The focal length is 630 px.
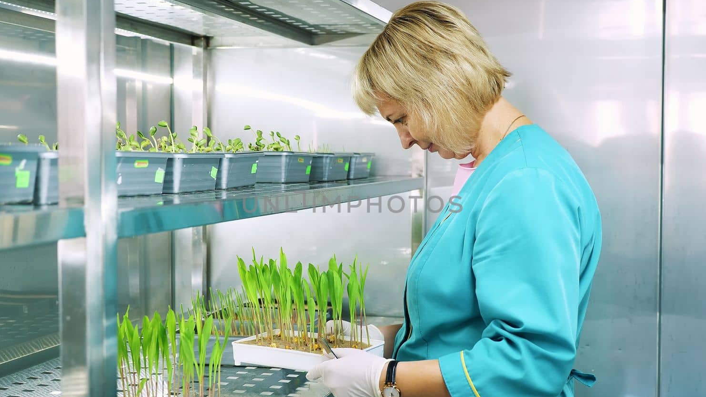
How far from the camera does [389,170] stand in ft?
7.19

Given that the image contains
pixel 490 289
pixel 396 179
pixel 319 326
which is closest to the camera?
pixel 490 289

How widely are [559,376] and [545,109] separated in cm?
124

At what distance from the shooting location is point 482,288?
102 centimetres

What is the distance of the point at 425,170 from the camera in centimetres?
214

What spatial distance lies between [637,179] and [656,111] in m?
0.22

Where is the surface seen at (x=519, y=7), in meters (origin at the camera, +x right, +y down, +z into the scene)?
(0.55, -0.63, 2.08)

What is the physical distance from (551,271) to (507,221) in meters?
0.10

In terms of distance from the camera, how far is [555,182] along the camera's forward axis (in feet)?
3.37

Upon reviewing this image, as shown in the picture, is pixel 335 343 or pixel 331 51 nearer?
pixel 335 343

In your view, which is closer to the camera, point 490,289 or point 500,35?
point 490,289

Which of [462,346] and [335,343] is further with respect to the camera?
[335,343]

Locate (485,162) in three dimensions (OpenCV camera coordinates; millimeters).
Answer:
(244, -66, 1158)

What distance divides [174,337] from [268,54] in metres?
1.30

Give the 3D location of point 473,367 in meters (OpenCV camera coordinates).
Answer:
(0.20, 0.27, 1.01)

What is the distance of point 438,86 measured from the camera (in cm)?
114

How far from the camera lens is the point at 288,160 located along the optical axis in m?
1.49

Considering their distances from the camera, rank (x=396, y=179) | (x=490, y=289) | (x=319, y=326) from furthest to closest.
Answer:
1. (x=396, y=179)
2. (x=319, y=326)
3. (x=490, y=289)

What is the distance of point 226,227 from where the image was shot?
2217 mm

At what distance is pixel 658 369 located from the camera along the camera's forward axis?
6.63ft

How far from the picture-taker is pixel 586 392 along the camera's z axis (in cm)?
207

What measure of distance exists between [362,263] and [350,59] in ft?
2.29

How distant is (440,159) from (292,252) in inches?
24.0
